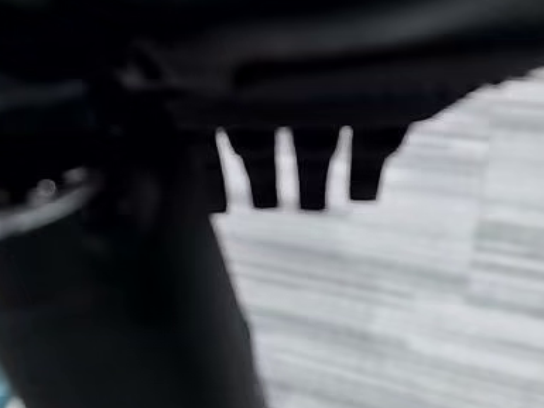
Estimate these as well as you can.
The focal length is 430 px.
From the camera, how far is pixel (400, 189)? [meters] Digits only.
0.646
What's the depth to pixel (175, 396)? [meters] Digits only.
0.078
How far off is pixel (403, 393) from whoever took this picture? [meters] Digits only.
0.545
